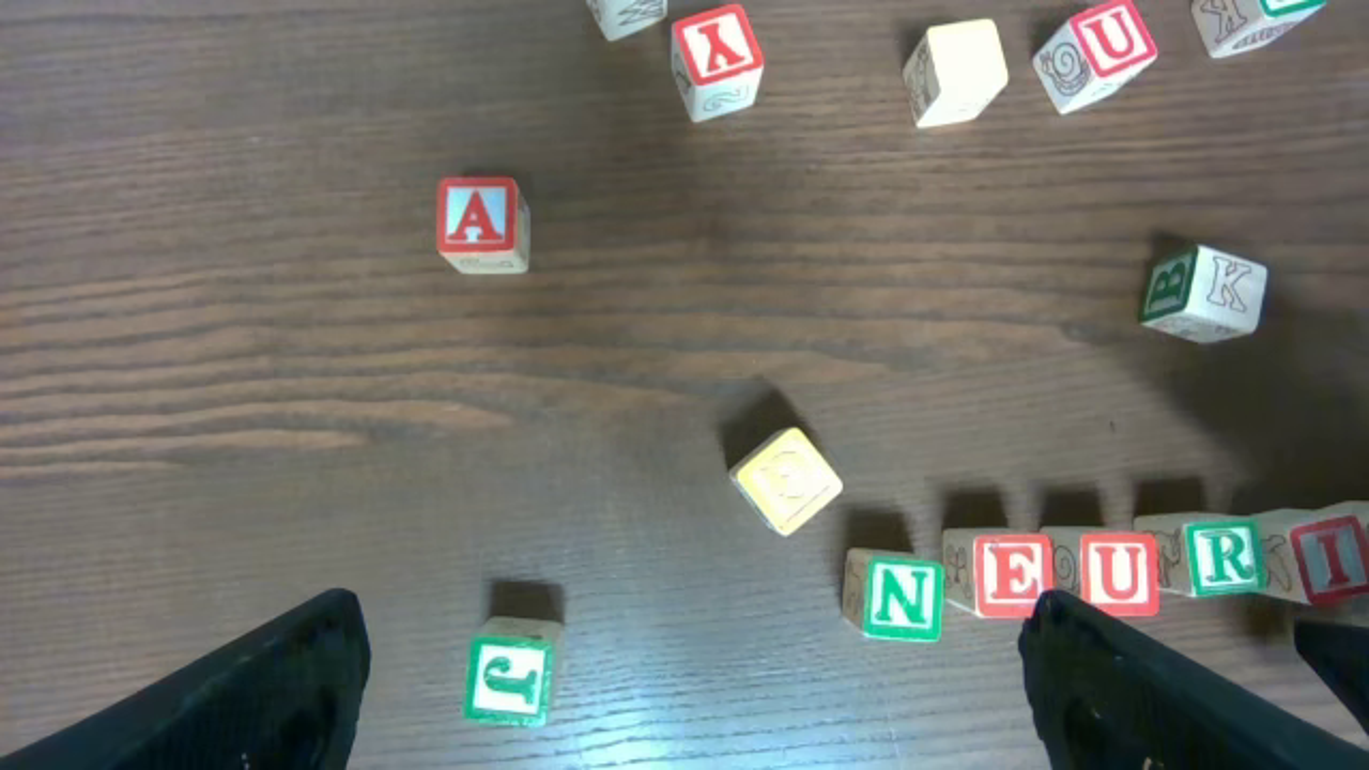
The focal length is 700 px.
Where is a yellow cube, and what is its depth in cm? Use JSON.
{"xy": [786, 480], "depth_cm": 26.1}
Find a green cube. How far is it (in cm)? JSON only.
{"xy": [516, 644], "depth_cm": 24.9}
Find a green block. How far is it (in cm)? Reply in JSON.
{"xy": [1224, 548], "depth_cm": 25.9}
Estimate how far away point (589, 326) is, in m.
0.294
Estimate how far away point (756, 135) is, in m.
0.307
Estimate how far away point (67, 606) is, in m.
0.272
